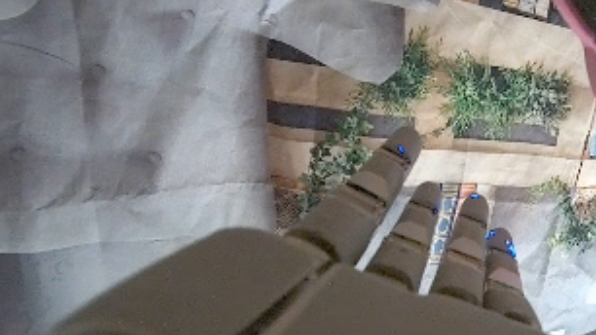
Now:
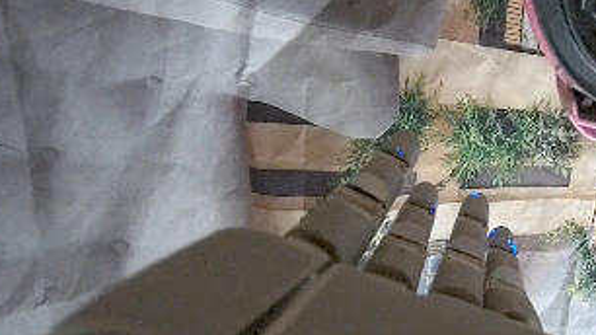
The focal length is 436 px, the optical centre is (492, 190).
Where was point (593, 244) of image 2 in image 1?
[575, 201]
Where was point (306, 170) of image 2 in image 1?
[318, 106]
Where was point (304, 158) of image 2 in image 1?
[316, 95]
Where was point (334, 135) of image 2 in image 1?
[342, 76]
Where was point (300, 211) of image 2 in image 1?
[311, 144]
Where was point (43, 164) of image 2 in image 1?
[93, 78]
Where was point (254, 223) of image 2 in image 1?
[269, 149]
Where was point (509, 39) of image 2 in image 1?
[507, 2]
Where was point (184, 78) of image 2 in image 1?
[213, 13]
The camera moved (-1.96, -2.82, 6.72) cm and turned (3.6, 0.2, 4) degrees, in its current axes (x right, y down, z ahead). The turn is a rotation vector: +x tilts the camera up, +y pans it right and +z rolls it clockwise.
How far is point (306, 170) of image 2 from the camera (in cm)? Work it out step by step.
Match in image 1: (318, 106)
Lens distortion: small, but non-square pixels can throw off triangulation
Depth by eye: about 51.8 cm
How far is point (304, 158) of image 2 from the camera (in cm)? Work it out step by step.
Match in image 1: (316, 95)
Lens distortion: small, but non-square pixels can throw off triangulation
Depth by eye: about 51.5 cm
